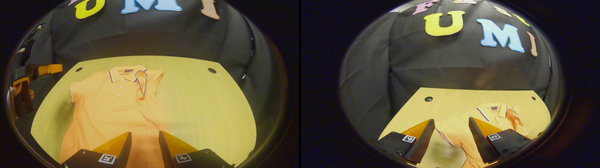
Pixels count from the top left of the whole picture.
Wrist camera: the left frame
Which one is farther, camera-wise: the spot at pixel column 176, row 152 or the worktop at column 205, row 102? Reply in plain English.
Comparing how far the spot at pixel column 176, row 152 and the worktop at column 205, row 102 are from the camera, the farther is the worktop at column 205, row 102.
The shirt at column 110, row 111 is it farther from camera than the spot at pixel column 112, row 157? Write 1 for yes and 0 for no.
1
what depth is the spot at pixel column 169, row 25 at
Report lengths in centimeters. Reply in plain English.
Along the camera's viewing axis, the spot at pixel column 169, row 25 is 42.1 centimeters out.
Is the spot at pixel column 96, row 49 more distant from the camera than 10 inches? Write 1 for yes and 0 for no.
1
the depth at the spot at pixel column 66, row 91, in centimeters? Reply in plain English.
In this image, the depth of the spot at pixel column 66, row 91 is roughly 32.3 centimeters.
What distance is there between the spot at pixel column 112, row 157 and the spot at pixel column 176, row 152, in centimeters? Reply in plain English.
The distance of the spot at pixel column 112, row 157 from the spot at pixel column 176, row 152 is about 6.9 centimeters.
